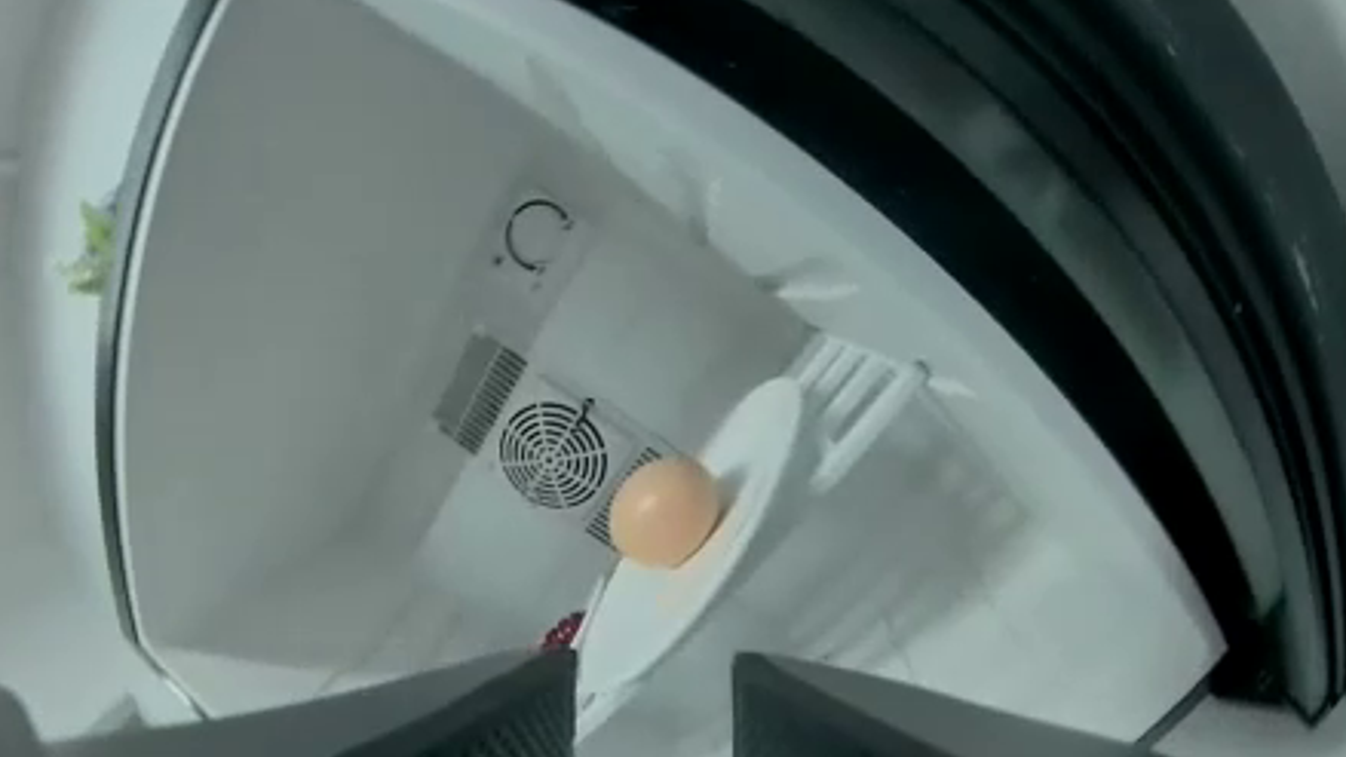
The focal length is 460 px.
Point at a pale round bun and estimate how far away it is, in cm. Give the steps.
Location: (663, 507)
Edge pixels: (624, 559), (705, 467)
Size in the image = sqrt((705 - 624)**2 + (559 - 467)**2) = 123 px
Actual size ~ 5.0 cm
Depth = focal length * actual size / size in the image = 460 * 5.0 / 123 = 18.7 cm
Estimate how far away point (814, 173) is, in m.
0.08
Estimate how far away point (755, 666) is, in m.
0.10
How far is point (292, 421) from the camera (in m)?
0.24
